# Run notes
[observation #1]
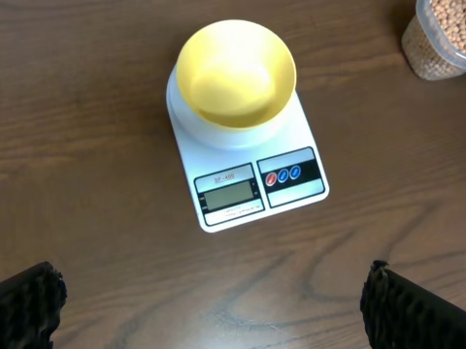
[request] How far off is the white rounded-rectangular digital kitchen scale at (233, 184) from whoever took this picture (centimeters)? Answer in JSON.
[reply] {"value_cm": 35.0}
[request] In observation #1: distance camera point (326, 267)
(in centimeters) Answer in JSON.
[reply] {"value_cm": 35.9}
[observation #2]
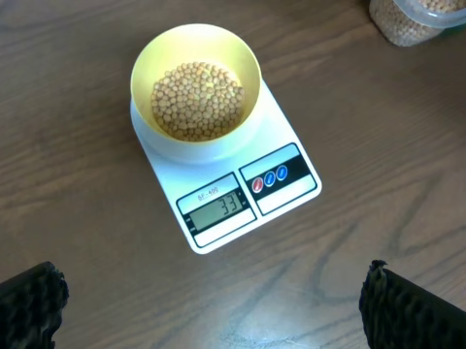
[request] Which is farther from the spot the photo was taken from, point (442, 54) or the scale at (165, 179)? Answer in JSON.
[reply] {"value": "point (442, 54)"}
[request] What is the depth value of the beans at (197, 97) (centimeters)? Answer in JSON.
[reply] {"value_cm": 31.8}
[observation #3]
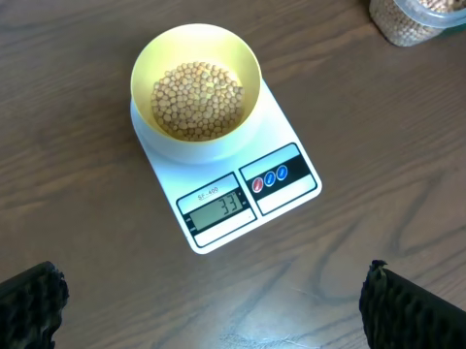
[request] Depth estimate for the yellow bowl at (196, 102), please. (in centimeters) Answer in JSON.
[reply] {"value_cm": 31.6}
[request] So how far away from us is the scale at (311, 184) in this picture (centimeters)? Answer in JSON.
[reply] {"value_cm": 33.6}
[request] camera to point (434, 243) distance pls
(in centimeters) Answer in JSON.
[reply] {"value_cm": 34.3}
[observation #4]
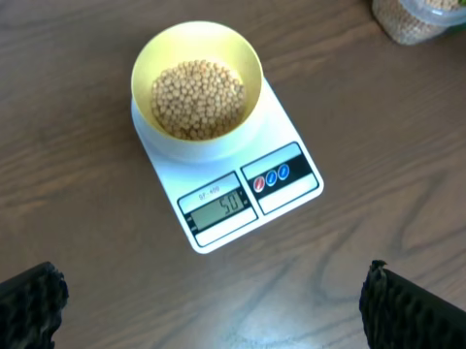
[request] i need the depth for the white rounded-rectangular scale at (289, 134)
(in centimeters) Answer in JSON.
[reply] {"value_cm": 33.9}
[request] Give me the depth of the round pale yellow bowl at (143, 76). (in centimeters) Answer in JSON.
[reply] {"value_cm": 29.7}
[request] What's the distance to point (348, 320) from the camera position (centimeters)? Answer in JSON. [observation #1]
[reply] {"value_cm": 34.8}
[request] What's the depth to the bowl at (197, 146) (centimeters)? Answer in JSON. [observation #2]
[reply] {"value_cm": 27.7}
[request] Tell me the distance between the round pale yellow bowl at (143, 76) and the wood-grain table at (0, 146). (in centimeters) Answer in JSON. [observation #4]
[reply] {"value_cm": 19.7}
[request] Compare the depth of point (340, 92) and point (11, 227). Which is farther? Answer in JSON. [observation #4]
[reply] {"value": "point (340, 92)"}
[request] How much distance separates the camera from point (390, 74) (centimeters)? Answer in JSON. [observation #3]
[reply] {"value_cm": 38.9}
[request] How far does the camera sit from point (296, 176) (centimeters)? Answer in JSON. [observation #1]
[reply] {"value_cm": 36.0}
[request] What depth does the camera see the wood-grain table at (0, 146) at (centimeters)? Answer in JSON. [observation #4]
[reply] {"value_cm": 34.4}
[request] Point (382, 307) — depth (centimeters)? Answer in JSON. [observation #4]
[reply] {"value_cm": 8.7}
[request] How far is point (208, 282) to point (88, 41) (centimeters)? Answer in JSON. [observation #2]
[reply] {"value_cm": 32.3}
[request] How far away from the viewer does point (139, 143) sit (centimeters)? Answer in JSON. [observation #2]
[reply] {"value_cm": 35.4}
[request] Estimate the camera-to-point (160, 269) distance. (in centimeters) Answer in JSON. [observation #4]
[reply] {"value_cm": 32.2}
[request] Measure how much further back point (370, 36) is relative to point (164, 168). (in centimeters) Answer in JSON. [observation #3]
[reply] {"value_cm": 7.8}
